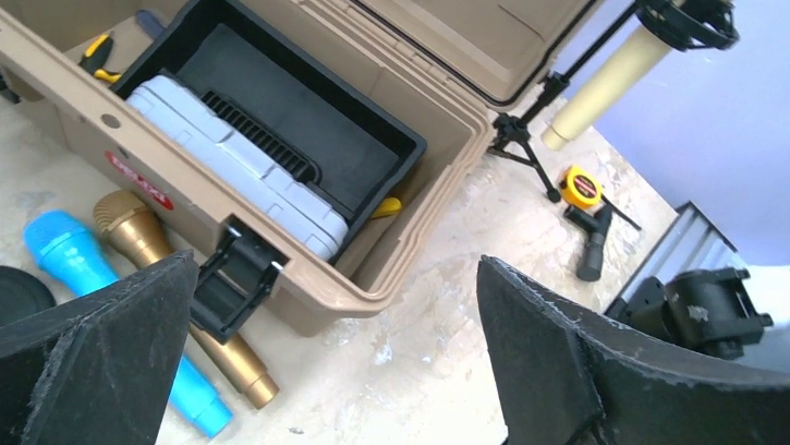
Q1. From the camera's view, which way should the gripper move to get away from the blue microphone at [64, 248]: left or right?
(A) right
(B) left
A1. A

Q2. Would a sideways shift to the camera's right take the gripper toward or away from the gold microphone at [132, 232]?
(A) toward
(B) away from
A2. B

